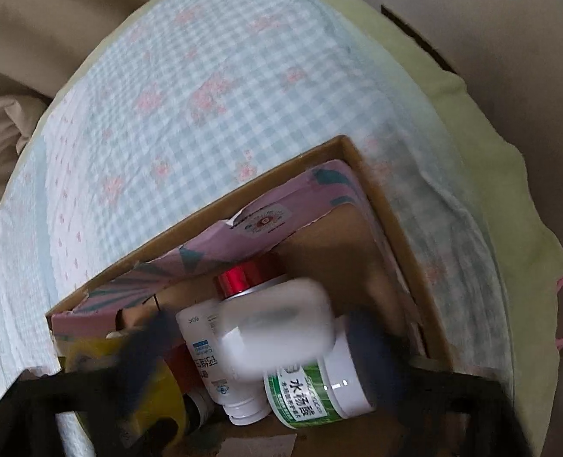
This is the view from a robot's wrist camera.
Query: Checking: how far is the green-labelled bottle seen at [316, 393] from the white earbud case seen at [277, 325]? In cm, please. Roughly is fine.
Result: 6 cm
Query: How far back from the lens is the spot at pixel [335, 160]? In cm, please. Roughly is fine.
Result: 12 cm
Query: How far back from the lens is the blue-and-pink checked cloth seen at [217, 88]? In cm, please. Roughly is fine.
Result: 26 cm
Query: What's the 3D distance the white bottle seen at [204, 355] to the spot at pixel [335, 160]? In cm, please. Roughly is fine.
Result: 17 cm
